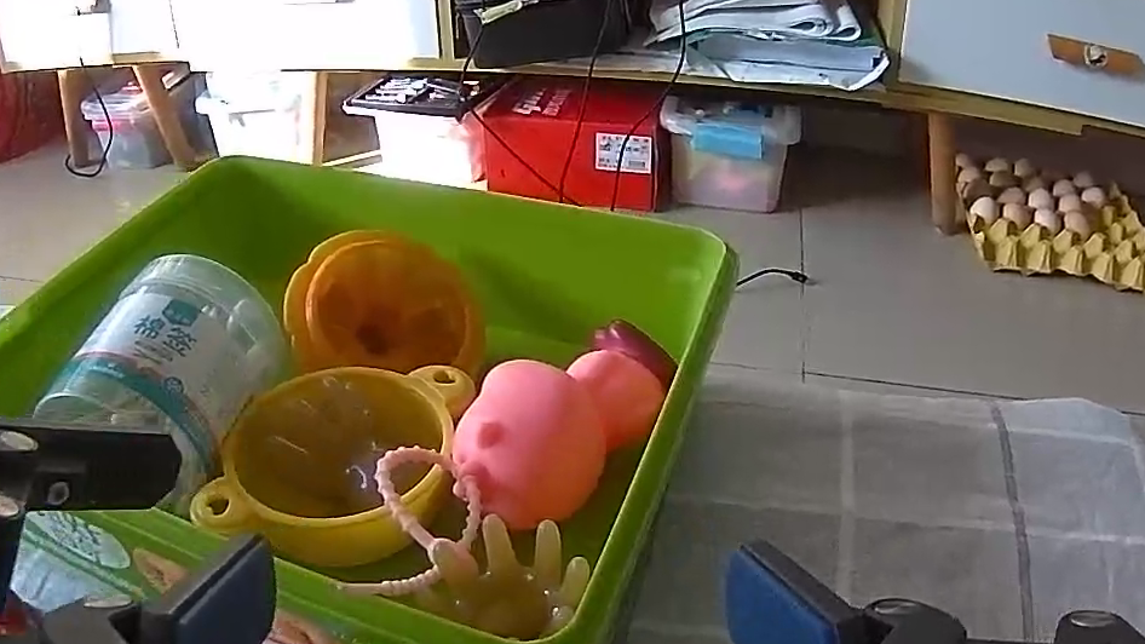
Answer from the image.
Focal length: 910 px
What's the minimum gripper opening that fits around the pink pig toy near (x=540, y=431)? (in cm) 5 centimeters.
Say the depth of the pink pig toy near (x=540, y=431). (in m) 0.28 meters.
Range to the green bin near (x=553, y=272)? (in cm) 38 centimeters.
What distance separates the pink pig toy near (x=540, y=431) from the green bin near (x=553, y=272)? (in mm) 113 millimeters.
